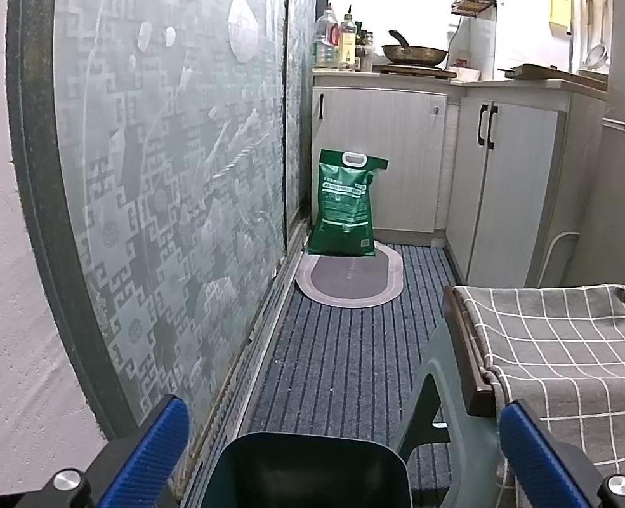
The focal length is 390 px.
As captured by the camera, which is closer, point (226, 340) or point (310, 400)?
point (226, 340)

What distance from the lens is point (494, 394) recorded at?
0.26 m

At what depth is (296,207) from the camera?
4.911 feet

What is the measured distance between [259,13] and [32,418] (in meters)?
0.85

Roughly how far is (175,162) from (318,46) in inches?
48.23

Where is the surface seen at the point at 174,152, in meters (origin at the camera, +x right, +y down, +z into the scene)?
(-0.183, -0.136, 0.482)

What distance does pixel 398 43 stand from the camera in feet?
5.75

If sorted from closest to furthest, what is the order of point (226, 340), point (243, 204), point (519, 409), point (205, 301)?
point (519, 409), point (205, 301), point (226, 340), point (243, 204)

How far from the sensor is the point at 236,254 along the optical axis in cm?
77.4

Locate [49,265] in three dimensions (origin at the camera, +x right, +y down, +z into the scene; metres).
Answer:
(-0.199, 0.003, 0.246)

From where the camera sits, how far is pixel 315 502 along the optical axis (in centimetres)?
46.9

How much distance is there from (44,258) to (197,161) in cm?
34.4

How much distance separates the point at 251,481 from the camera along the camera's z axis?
44.9 centimetres

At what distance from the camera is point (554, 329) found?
0.36 m

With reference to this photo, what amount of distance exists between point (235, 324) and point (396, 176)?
3.435 feet

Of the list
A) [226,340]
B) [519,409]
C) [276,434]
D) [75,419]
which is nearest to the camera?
[519,409]

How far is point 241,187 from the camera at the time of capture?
0.78m

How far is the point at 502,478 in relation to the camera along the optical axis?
0.22 meters

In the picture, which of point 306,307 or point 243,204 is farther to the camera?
point 306,307

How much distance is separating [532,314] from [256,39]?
2.459ft

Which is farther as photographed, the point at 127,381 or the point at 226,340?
the point at 226,340

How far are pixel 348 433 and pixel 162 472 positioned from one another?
764mm

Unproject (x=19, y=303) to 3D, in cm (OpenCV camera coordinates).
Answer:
(-18.4, 2.6, 19.3)
